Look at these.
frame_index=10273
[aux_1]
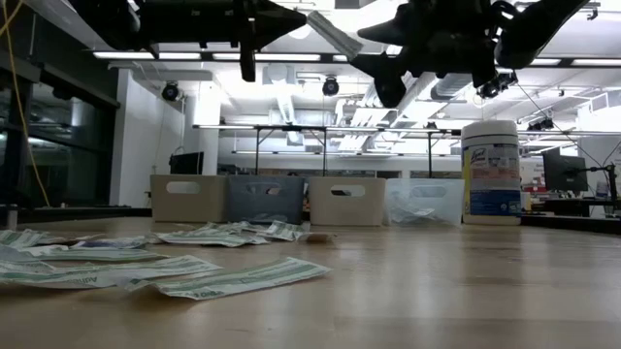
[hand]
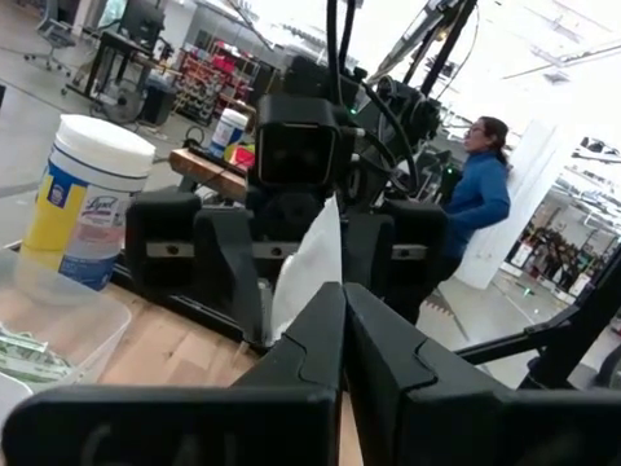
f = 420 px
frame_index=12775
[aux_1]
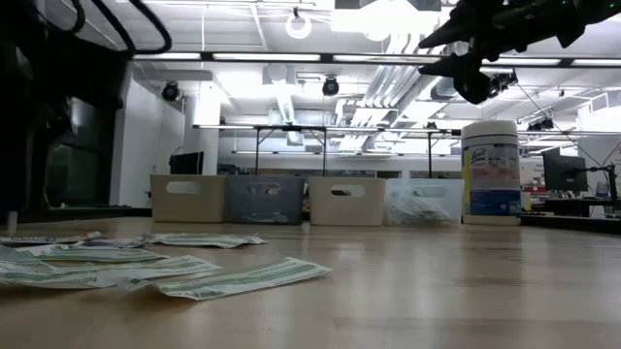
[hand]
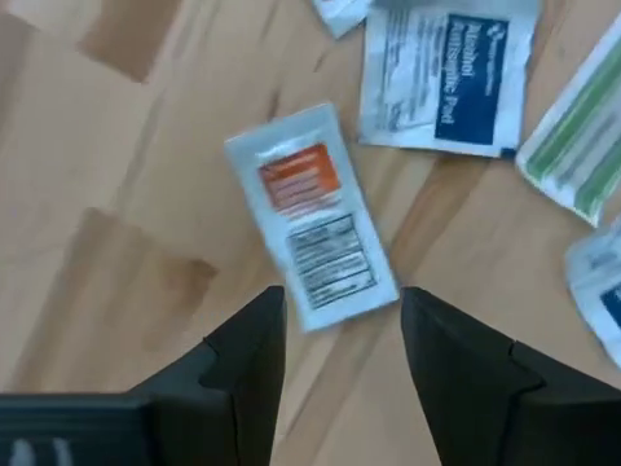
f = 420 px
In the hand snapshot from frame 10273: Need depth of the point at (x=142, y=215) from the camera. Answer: About 0.23 meters
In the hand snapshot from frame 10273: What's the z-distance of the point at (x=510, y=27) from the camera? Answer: About 4.80 meters
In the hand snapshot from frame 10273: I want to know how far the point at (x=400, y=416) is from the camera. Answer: About 0.06 meters
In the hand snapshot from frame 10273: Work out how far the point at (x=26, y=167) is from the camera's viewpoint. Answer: About 2.95 meters
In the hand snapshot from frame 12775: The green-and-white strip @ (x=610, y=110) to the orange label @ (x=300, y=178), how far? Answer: About 0.10 meters
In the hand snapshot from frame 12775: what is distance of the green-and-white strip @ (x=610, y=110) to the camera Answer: About 0.14 meters
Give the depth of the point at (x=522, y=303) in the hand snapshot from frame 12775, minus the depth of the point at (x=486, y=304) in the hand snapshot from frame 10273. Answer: -4.63 meters
